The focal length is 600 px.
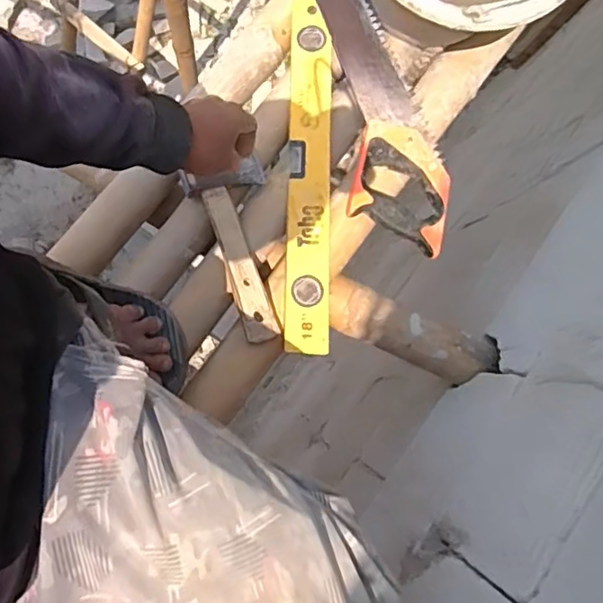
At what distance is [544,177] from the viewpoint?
1123 millimetres

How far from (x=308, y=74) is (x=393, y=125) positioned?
0.124 meters

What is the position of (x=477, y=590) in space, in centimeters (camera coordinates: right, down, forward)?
(13.2, 22.1, 51.7)

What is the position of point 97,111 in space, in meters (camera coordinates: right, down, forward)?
(-0.150, -0.140, 0.417)

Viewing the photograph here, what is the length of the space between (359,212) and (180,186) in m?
0.238

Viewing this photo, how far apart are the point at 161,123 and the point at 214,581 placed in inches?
12.97

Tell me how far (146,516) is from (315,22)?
615 millimetres

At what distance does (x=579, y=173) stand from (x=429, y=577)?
69.4 centimetres

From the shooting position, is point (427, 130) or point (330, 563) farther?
point (427, 130)

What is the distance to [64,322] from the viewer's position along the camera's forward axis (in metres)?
0.416

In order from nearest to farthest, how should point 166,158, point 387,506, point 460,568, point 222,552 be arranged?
point 222,552 → point 166,158 → point 460,568 → point 387,506

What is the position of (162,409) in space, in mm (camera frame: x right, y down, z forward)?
(-99, 75, 427)

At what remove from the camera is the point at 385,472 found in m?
0.890

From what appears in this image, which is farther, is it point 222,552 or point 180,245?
point 180,245

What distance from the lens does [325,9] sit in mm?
741

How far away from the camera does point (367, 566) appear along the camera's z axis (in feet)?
1.491

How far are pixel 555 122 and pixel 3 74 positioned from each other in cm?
126.0

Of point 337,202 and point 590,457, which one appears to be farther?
point 337,202

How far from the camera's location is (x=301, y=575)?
40.6cm

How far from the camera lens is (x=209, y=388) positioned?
721 mm

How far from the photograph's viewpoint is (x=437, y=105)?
765 millimetres

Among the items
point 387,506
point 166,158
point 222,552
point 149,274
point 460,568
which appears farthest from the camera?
point 387,506

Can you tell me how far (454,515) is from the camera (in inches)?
24.32
